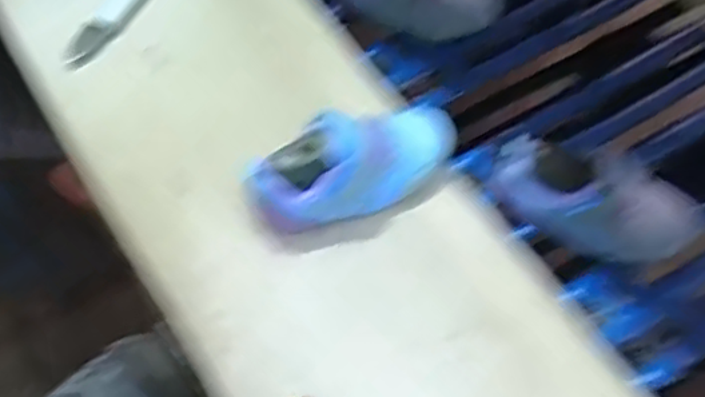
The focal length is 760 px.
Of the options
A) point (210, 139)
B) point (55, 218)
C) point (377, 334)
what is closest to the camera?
point (377, 334)

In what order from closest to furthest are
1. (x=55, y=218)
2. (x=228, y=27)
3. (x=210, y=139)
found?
1. (x=210, y=139)
2. (x=228, y=27)
3. (x=55, y=218)

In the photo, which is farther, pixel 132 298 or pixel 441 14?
pixel 132 298

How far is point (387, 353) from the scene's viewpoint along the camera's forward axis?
1.708 ft

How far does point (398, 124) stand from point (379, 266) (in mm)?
104

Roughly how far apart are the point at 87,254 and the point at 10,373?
24.5cm

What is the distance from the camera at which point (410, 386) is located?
20.12 inches

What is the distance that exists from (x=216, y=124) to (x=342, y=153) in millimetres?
143

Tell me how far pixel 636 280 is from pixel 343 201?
25.8 cm

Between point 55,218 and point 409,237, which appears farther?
point 55,218

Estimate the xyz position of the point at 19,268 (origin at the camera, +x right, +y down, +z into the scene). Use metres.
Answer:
(-0.568, 0.120, 1.237)

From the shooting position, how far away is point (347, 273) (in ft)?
1.773

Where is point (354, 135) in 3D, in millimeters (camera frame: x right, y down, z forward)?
(1, -43, 516)

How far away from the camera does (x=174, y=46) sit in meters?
0.630

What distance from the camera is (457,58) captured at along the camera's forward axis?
0.716 m

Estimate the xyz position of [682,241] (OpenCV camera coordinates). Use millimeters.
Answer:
(253, 32, 626)

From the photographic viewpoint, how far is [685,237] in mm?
626

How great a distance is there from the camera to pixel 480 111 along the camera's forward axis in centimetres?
92.0

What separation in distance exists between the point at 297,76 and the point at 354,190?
170mm

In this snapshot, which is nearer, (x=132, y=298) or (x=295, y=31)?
(x=295, y=31)

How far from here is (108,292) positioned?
131.0cm

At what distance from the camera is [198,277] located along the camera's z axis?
1.726 feet

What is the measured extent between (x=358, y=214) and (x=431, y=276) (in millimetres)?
67
